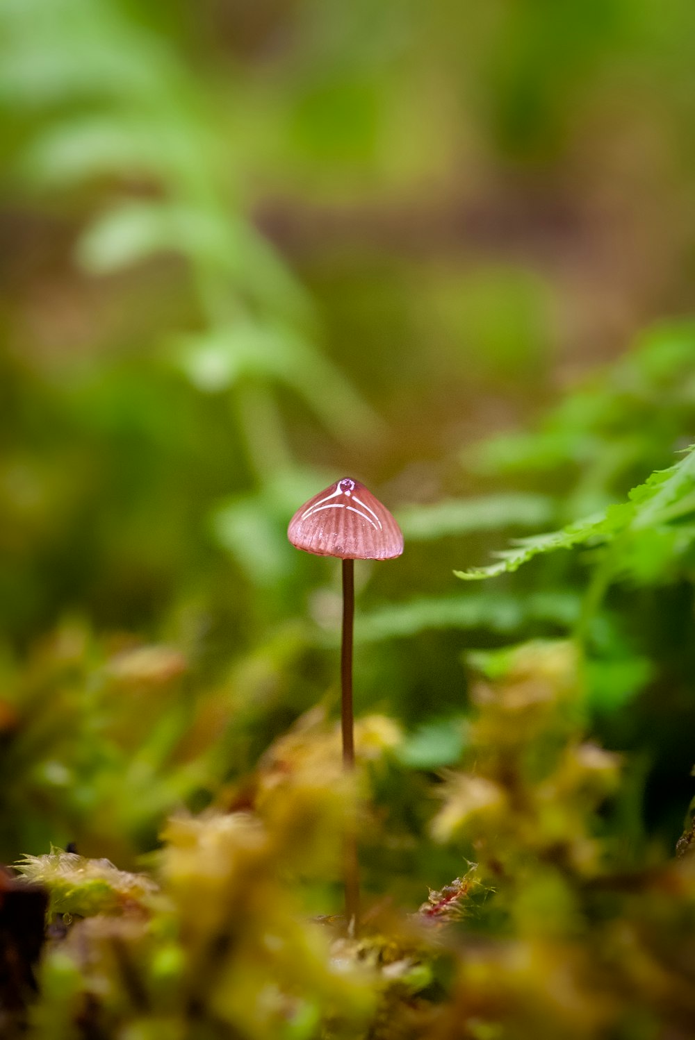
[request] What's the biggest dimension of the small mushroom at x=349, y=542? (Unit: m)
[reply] 0.051 m
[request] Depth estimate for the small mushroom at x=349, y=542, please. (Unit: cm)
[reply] 11.2 cm
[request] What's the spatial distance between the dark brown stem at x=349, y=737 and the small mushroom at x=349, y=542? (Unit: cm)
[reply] 2.2 cm
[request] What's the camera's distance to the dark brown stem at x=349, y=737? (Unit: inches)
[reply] 4.4 in
